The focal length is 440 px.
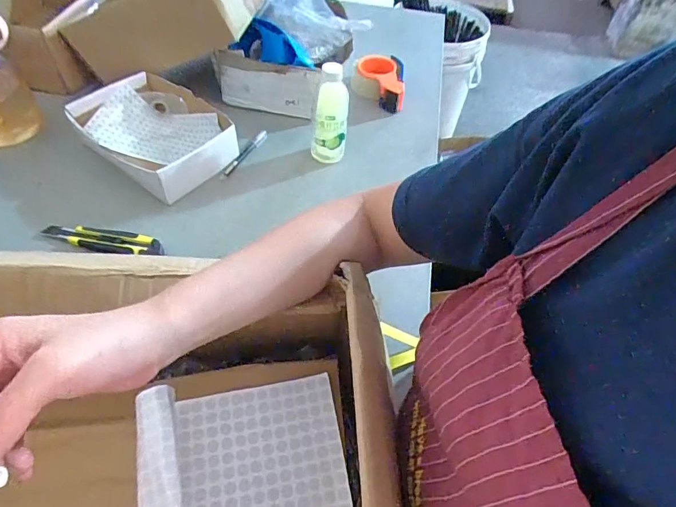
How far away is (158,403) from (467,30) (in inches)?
58.04

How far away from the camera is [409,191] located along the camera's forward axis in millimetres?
371

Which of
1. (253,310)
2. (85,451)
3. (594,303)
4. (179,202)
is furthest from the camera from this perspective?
(179,202)

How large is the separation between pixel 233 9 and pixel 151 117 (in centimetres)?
27.6

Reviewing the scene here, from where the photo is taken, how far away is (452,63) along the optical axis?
1229 mm

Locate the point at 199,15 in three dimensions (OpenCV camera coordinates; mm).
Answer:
(-252, -434, 803)

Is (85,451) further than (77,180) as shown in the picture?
No

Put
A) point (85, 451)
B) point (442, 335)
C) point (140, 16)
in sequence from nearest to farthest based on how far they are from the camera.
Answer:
1. point (442, 335)
2. point (85, 451)
3. point (140, 16)

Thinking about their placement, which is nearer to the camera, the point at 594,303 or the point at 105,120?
the point at 594,303

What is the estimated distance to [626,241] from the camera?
0.206 m

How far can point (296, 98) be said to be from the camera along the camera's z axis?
823 millimetres

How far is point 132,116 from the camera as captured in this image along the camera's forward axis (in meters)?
0.798

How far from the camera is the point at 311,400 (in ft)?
1.357

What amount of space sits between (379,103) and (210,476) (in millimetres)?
742

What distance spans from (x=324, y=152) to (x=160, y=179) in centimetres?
26.7

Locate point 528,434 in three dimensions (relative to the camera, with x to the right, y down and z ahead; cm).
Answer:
(8.9, 8.4, 20.3)

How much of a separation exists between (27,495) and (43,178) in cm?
55.6

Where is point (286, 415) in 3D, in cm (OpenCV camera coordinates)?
(-4.7, 14.9, 40.6)

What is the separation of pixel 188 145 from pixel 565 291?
0.705 meters

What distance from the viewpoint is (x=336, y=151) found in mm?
766

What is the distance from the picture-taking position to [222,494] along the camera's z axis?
0.369 m

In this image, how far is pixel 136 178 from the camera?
706 millimetres

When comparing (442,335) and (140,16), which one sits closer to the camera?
(442,335)
